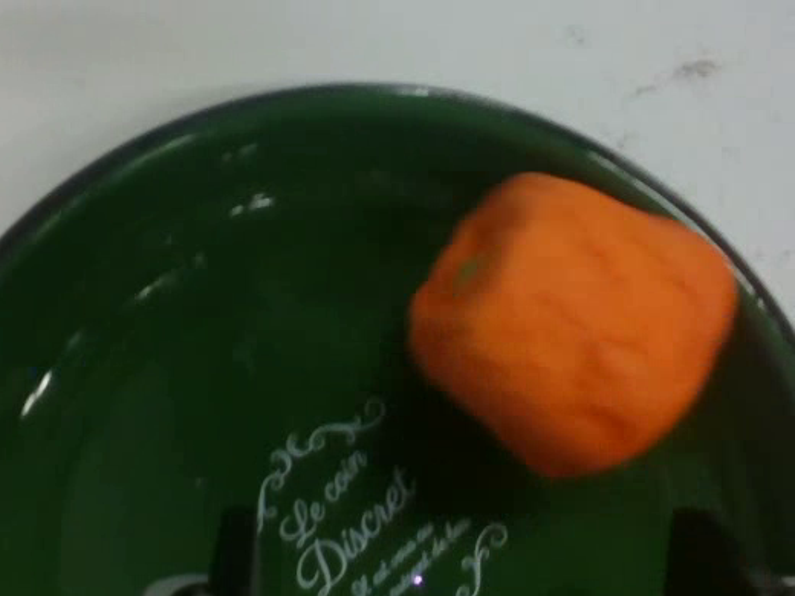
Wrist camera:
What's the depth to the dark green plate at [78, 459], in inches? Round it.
9
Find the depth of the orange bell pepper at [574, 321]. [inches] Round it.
7
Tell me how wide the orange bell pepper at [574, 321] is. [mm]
59
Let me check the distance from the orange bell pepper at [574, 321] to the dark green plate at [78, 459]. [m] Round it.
0.13
